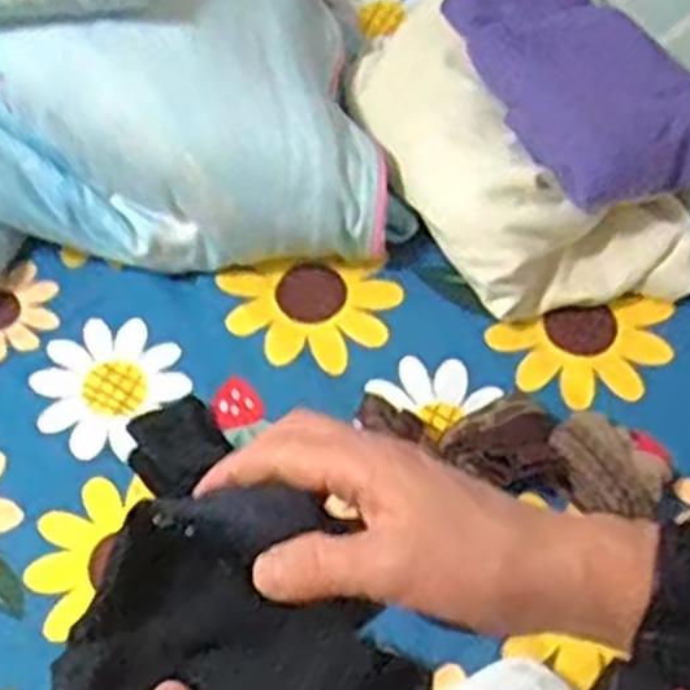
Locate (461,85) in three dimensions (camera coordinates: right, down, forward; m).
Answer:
(0.107, -0.237, 0.922)

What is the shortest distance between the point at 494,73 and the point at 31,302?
46.7 cm

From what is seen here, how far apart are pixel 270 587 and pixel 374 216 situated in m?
0.542

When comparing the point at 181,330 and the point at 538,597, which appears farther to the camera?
the point at 181,330

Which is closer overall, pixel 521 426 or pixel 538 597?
pixel 538 597

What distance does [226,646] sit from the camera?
403mm

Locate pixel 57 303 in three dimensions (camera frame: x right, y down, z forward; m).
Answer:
(-0.261, -0.038, 0.927)

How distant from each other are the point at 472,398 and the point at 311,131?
0.262 metres

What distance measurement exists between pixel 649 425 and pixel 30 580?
514 mm

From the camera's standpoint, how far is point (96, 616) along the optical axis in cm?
41.8

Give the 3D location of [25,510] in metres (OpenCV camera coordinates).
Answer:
(-0.258, 0.132, 0.833)

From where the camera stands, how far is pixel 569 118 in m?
0.910

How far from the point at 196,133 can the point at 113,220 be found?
113 millimetres

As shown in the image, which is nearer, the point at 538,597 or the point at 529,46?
the point at 538,597

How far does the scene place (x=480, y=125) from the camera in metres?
0.903

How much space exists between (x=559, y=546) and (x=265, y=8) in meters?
0.662

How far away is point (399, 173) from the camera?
3.014 feet

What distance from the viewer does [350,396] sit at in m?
0.890

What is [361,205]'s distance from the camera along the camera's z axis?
873 mm

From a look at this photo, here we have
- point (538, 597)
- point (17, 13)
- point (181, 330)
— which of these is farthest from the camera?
point (181, 330)

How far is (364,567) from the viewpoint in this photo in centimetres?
36.7

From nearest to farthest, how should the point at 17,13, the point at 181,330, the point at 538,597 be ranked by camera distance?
the point at 538,597 < the point at 17,13 < the point at 181,330

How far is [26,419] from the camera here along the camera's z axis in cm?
87.1
